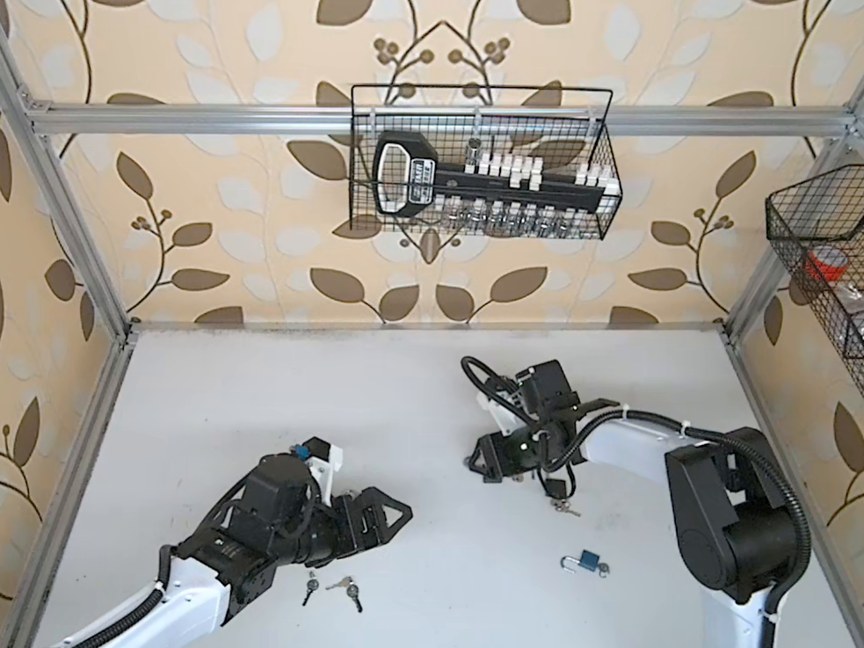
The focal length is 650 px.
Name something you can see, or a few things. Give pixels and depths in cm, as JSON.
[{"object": "back wire basket", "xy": [475, 162], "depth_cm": 83.5}, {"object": "blue padlock", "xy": [584, 562], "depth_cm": 92.7}, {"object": "black tool set in basket", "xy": [409, 177], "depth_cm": 85.9}, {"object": "red object in basket", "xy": [827, 262], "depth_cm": 89.8}]
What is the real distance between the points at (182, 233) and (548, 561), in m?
0.801
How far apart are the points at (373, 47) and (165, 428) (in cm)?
67.0
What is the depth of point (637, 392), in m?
1.129
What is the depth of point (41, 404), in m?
1.016
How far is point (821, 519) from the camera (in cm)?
102.7
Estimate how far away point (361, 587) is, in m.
0.912
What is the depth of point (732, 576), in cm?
55.2
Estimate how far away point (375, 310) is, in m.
1.247
